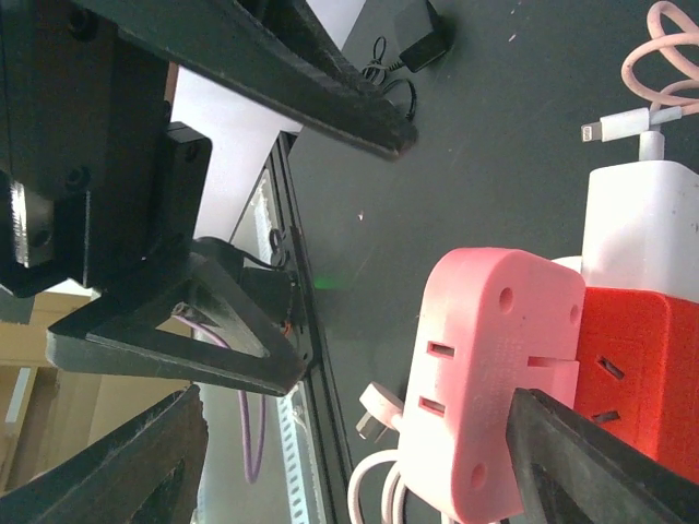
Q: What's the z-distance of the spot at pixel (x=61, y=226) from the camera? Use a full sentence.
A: Relative to the camera, the spot at pixel (x=61, y=226) sits at a depth of 133 mm.
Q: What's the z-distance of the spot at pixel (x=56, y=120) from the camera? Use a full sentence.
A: Relative to the camera, the spot at pixel (x=56, y=120) sits at a depth of 100 mm.
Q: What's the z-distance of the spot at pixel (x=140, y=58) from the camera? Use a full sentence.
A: Relative to the camera, the spot at pixel (x=140, y=58) sits at a depth of 114 mm.
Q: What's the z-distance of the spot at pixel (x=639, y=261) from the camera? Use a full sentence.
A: Relative to the camera, the spot at pixel (x=639, y=261) sits at a depth of 130 mm.
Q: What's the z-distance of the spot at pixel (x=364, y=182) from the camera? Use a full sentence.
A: Relative to the camera, the spot at pixel (x=364, y=182) sits at a depth of 436 mm.
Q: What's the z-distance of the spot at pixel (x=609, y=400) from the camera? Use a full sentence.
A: Relative to the camera, the spot at pixel (x=609, y=400) sits at a depth of 121 mm.
